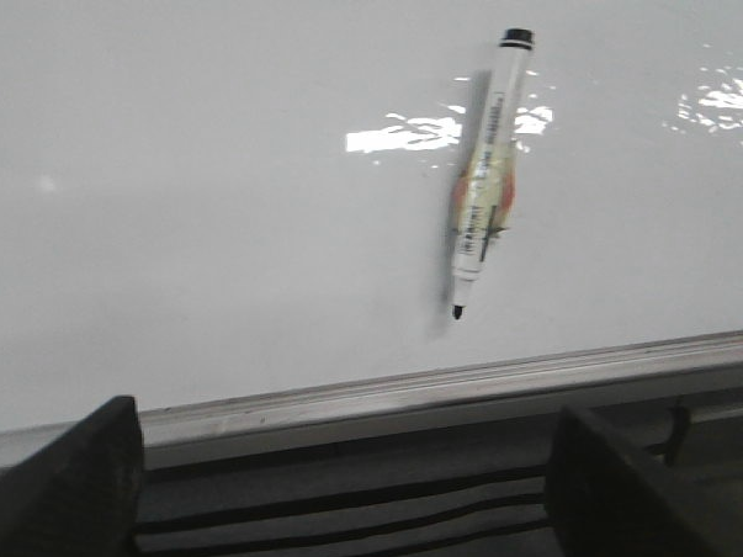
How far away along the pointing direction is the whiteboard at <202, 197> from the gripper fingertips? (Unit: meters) Approx. 0.200 m.
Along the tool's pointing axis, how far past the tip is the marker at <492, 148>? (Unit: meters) Roughly 0.189 m.
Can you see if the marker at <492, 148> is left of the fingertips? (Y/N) N
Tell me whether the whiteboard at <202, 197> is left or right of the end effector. Easy: left.
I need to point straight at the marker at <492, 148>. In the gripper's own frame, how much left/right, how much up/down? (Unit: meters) The gripper should go 0.070 m right and 0.025 m up.
